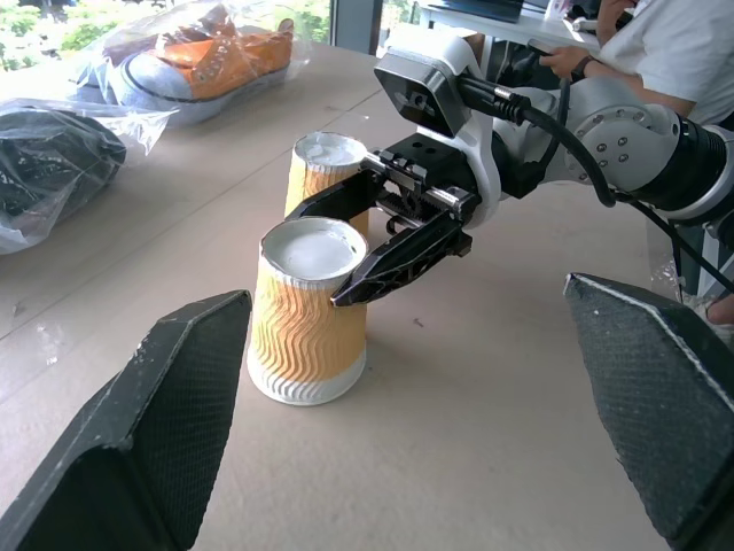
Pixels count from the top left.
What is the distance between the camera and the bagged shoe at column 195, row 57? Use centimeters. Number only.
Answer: 51.4
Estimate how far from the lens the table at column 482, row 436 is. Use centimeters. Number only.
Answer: 24.8
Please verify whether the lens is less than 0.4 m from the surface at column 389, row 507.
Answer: yes
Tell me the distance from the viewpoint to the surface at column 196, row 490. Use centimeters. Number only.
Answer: 7.2
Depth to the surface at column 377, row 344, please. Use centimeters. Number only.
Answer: 29.0
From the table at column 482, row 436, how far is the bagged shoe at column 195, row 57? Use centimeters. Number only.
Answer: 50.6
